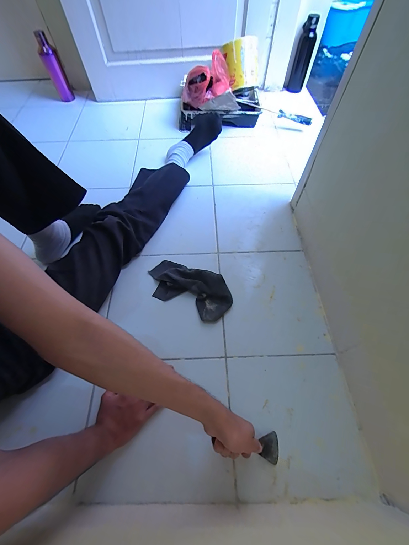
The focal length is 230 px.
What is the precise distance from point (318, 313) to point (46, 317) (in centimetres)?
58.6

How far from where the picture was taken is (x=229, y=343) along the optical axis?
568 millimetres

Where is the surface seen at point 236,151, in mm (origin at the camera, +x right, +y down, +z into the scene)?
(132, -504, 971)

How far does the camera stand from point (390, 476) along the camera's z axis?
42.4cm

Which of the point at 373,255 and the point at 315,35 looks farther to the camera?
the point at 315,35

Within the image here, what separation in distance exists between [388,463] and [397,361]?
0.626ft

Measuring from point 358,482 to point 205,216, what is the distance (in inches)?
29.05

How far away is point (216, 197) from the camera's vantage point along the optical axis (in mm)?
827

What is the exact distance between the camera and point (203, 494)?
1.421 feet

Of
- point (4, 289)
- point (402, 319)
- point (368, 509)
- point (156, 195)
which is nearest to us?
point (4, 289)

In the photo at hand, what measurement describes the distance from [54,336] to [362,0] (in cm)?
246.1

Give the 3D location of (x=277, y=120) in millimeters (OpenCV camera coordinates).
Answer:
(316, -655, 1008)

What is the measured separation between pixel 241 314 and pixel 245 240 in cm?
23.9

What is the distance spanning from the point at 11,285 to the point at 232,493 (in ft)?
1.655

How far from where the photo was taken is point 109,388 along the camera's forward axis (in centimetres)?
32.8

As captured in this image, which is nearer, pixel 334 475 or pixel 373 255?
pixel 334 475

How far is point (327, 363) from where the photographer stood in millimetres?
540

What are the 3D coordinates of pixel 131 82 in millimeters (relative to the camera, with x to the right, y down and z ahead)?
(-341, -886, 1088)

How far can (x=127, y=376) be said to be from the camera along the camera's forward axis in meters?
0.323

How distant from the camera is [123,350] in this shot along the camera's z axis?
321mm

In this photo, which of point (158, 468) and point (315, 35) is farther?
point (315, 35)

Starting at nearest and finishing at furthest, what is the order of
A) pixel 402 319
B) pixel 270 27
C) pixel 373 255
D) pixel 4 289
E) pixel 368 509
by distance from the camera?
1. pixel 4 289
2. pixel 368 509
3. pixel 402 319
4. pixel 373 255
5. pixel 270 27

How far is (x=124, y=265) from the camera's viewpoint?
25.91 inches
